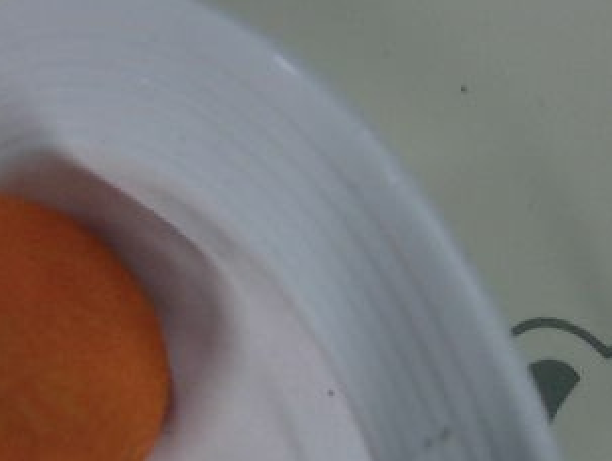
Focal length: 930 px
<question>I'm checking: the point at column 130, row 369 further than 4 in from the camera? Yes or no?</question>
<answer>yes</answer>
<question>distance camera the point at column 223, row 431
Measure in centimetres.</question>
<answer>About 18.7 cm.</answer>
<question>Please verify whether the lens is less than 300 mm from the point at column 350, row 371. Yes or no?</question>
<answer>yes</answer>
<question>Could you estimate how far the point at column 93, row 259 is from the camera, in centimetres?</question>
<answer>It's 17.7 cm away.</answer>
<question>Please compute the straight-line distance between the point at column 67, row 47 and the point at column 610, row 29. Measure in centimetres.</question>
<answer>They're about 11.9 cm apart.</answer>
